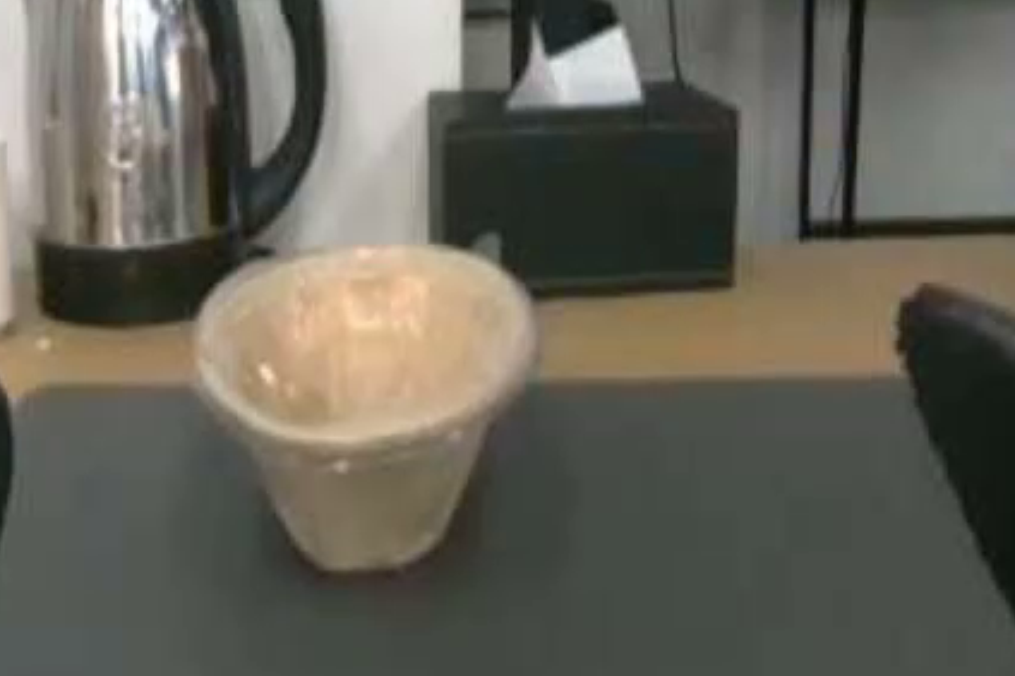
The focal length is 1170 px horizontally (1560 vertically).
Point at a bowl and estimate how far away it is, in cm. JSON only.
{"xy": [365, 367], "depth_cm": 57.9}
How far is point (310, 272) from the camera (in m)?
0.596
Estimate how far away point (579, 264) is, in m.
0.785
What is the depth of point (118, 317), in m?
0.769
